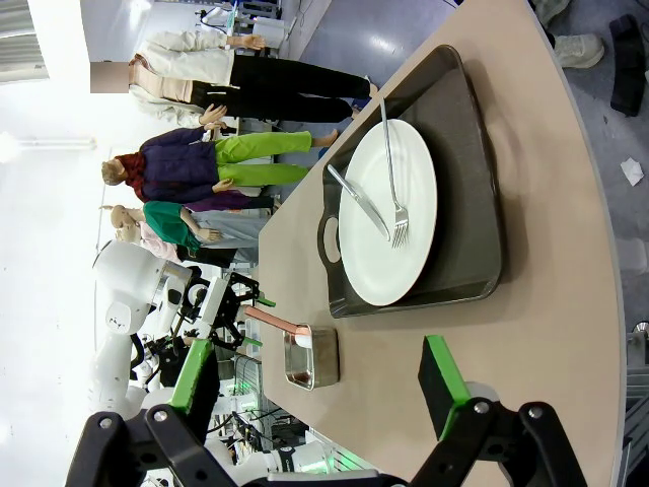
The photo places point (439,232) at a depth of 42.0cm.
Between point (105,264) and point (337,438), the one more in the foreground is point (105,264).
Given point (257,359) and point (50,346), the farther one from the lens is point (50,346).
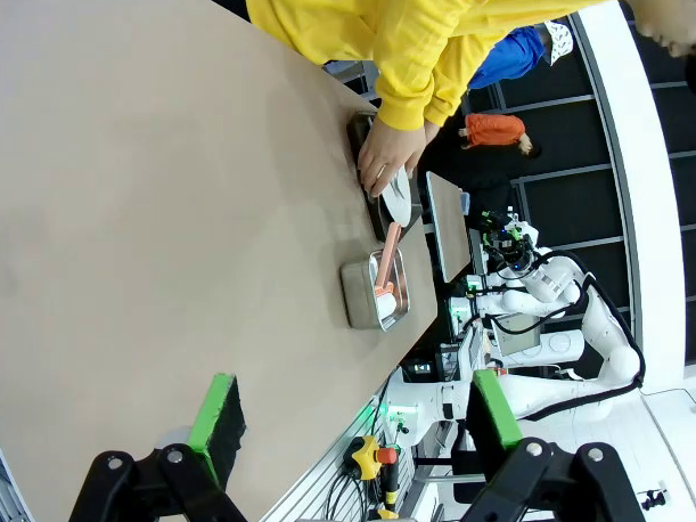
The photo places point (147,130) at a depth of 32.4cm.
Between point (38,131) and point (283,415), the one more in the foreground is point (38,131).
Given point (170,381) and point (374,504), the farther one from the lens is point (374,504).
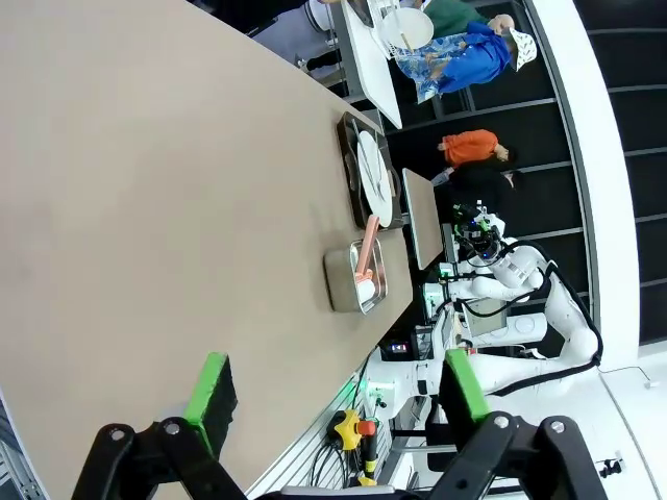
The photo places point (151,47) at a depth of 32.7cm.
Between point (146,333) and point (551,26), the one more in the foreground is point (146,333).
Given point (22,342) and point (630,91), the farther one from the lens is point (630,91).
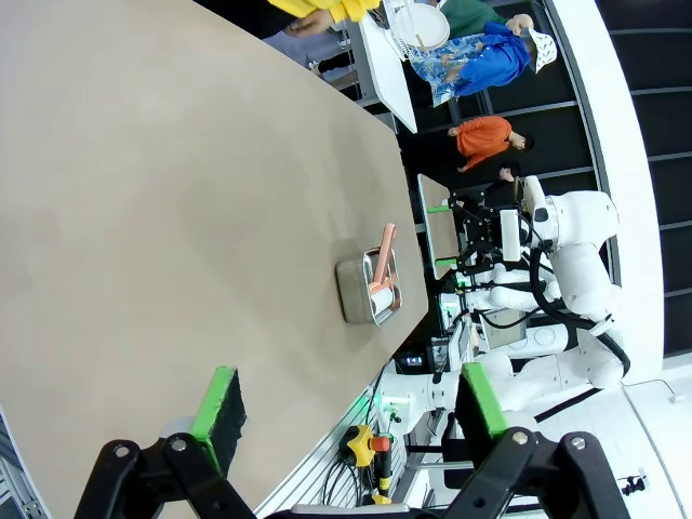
The photo places point (275,195) at a depth of 50.9cm.
Between point (264,58) and point (434,227), the one more in the foreground is point (264,58).
Given point (424,340) and point (50,487), the farther one from the lens is point (424,340).
